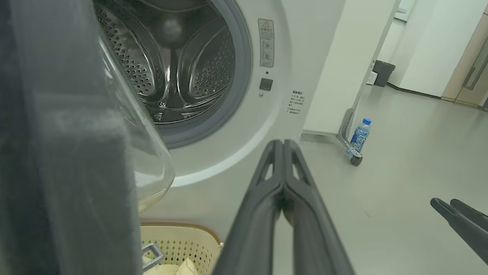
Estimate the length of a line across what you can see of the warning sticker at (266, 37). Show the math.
Actual size ≈ 7.8 cm
Edge pixels: (266, 19), (266, 66)
Apparent size = 66 - 19 = 47 px
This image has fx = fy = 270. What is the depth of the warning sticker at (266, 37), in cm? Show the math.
Depth = focal length · actual size / apparent size = 270 · 7.8 / 47 = 44.8 cm
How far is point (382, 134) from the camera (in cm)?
182.9
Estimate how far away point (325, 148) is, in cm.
141.8
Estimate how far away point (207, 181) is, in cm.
52.4
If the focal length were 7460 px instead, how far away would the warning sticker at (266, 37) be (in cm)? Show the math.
Depth = focal length · actual size / apparent size = 7460 · 7.8 / 47 = 1238.0 cm
